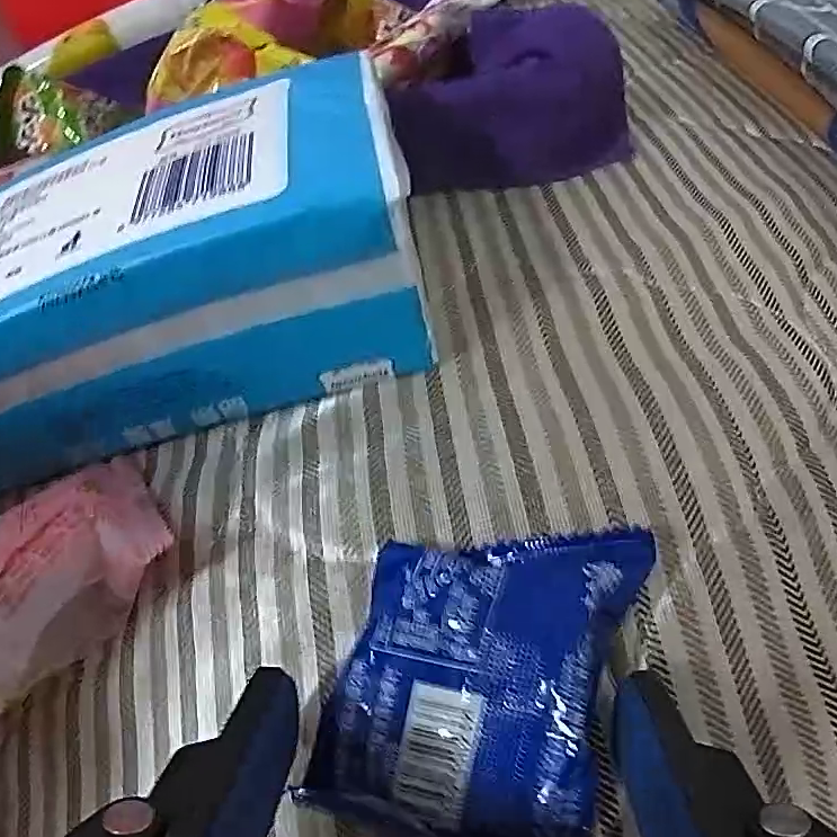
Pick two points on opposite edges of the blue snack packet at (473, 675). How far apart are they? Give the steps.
Real size ~ 4.3 cm
Endpoints: (353, 648), (598, 703)
Size in pixels = sqrt((598 - 353)**2 + (703 - 648)**2) = 251 px
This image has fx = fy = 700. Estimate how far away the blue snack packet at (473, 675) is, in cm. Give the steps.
Depth = focal length * real size / size in pixels = 700 * 4.3 / 251 = 12.0 cm
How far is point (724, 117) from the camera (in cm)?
23.2
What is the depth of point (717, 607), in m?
0.131
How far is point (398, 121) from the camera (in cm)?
19.7
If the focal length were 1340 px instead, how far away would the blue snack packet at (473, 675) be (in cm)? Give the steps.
Depth = focal length * real size / size in pixels = 1340 * 4.3 / 251 = 23.0 cm
